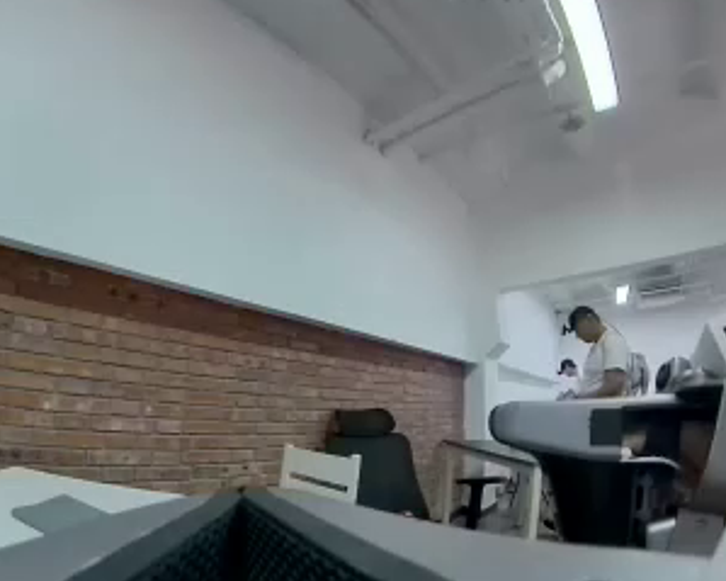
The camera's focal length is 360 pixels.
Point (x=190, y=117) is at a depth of 1335 millimeters.
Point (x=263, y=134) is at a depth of 1679 millimeters.
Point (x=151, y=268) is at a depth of 1092 millimeters.
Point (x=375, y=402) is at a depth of 2264 millimeters.
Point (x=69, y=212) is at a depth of 874 millimeters.
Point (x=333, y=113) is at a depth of 2262 millimeters.
